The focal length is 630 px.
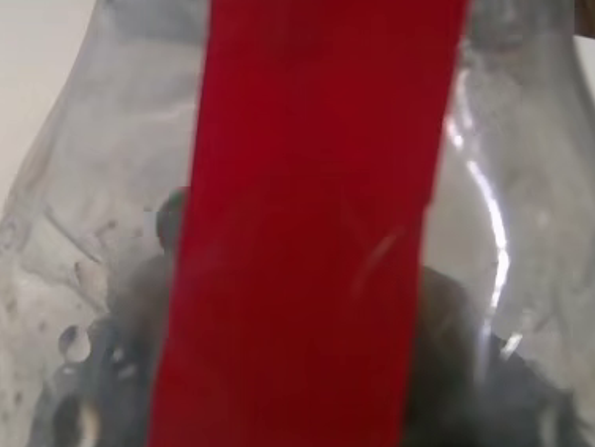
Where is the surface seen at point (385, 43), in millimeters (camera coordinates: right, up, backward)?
(15, 31, -110)

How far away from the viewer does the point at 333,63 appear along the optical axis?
10.5 centimetres

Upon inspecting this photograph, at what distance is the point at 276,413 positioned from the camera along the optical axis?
66 mm

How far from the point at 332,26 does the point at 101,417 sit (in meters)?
0.07

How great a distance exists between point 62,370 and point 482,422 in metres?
0.05

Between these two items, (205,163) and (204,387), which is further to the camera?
(205,163)

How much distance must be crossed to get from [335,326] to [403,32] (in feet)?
0.20

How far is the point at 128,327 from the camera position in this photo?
76 millimetres

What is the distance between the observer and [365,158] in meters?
0.10

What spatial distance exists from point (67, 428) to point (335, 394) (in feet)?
0.10

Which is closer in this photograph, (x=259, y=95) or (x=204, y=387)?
(x=204, y=387)

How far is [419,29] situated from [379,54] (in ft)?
0.04

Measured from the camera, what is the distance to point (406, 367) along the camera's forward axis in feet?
0.24

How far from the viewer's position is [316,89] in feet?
0.34

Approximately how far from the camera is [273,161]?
98 mm

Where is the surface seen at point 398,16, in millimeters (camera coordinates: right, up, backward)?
(18, 37, -112)

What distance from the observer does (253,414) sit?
0.216 ft

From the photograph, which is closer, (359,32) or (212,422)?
(212,422)

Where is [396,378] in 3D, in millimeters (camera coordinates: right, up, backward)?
(11, -17, -71)

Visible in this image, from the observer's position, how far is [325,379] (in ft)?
0.23
